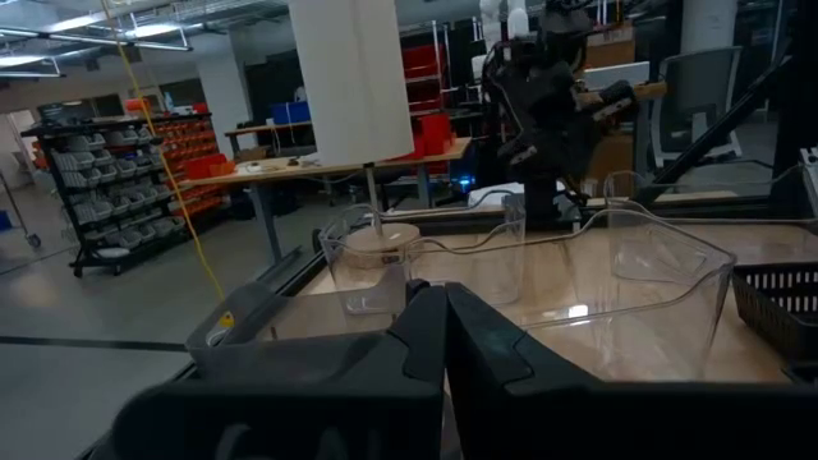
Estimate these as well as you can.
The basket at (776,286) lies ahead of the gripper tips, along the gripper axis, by 26cm.
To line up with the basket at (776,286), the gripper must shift right.
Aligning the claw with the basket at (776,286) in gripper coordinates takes 34cm to the right and 13cm down.
